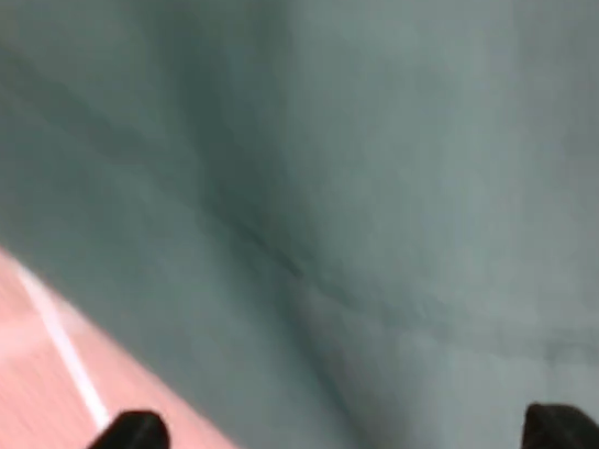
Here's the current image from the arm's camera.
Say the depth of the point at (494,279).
191 millimetres
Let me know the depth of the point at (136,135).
177 millimetres
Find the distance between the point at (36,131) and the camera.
174 millimetres
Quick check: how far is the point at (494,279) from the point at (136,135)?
73 millimetres
